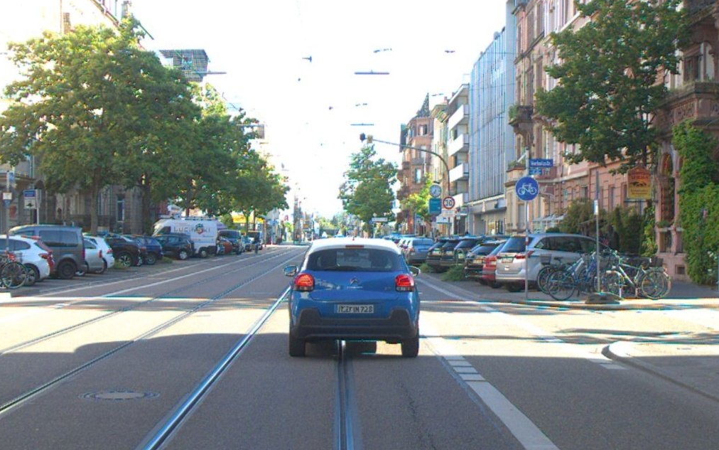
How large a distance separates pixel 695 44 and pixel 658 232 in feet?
23.7

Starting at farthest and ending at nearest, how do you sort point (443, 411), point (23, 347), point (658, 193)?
point (658, 193) > point (23, 347) > point (443, 411)

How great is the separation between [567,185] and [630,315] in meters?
42.0

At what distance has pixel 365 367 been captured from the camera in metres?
13.5

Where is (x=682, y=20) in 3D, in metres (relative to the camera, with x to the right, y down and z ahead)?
(10.70, -6.45, 37.97)

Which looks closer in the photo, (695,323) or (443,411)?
(443,411)

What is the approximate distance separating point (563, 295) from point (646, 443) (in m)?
19.4

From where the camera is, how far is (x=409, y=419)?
966cm

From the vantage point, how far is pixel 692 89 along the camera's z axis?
34.7 m

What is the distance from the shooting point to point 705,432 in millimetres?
9224

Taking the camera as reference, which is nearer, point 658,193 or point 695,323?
point 695,323

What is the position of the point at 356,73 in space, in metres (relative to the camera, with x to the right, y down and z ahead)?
(-0.14, -6.78, 54.06)

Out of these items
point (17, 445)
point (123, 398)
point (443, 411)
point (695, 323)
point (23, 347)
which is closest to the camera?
point (17, 445)

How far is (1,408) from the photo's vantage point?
34.3ft

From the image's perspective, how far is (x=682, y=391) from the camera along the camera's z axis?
38.6 feet

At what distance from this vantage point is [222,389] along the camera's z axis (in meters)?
11.5

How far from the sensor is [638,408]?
10.4 meters

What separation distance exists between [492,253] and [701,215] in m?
6.49

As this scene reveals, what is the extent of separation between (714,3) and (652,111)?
6661mm

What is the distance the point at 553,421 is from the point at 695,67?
1350 inches

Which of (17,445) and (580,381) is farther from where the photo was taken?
(580,381)

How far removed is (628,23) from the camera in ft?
134

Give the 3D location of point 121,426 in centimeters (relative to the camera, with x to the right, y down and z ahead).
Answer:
(-193, 156, 930)
